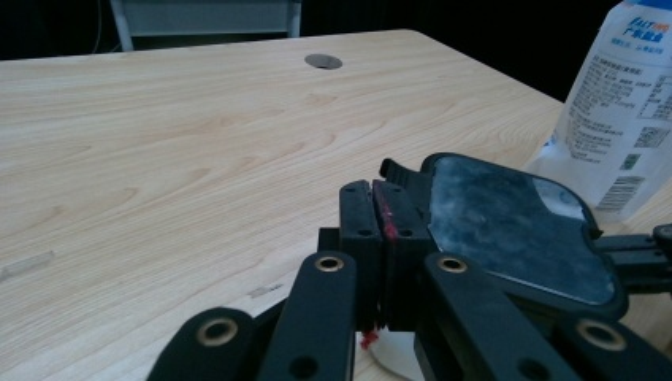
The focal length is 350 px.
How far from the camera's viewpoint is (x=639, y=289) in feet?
0.514

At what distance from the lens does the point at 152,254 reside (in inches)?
7.76

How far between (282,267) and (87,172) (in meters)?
0.157

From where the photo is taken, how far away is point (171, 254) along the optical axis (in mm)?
199

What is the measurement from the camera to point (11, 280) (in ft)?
0.572

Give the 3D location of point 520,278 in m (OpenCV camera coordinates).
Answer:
(0.053, 0.025, 0.099)

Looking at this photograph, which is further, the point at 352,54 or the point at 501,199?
the point at 352,54

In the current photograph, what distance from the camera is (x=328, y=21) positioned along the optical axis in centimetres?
154.2

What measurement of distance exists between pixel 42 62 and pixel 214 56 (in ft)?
0.545

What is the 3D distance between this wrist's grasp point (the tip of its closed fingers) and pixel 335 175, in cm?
16.3

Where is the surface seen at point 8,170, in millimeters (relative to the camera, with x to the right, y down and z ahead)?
(-219, -14, 228)

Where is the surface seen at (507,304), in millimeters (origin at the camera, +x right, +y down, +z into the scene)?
(29, 19, 58)

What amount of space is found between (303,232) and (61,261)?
0.135 meters

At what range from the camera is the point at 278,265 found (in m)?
0.205

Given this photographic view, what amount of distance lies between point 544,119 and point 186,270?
0.423 metres

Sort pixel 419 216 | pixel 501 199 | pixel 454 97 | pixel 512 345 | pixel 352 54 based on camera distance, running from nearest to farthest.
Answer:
pixel 512 345, pixel 419 216, pixel 501 199, pixel 454 97, pixel 352 54

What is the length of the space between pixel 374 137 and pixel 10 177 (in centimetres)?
27.4

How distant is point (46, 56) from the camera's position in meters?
1.154

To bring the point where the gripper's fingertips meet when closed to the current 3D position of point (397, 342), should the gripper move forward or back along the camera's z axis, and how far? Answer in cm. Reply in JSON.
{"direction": "forward", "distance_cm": 4.8}

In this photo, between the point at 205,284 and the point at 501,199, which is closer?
the point at 501,199

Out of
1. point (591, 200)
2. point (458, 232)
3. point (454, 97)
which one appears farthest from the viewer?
point (454, 97)

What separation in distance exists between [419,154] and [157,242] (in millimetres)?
223

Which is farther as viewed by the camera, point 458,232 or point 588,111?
point 588,111

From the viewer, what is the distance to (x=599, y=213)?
0.269m

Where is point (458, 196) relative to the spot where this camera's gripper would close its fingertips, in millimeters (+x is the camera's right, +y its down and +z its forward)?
(41, -5, 28)

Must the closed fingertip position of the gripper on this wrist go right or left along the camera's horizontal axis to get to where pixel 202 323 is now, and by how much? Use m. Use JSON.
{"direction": "left", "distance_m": 0.032}

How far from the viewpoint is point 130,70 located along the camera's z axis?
353 mm
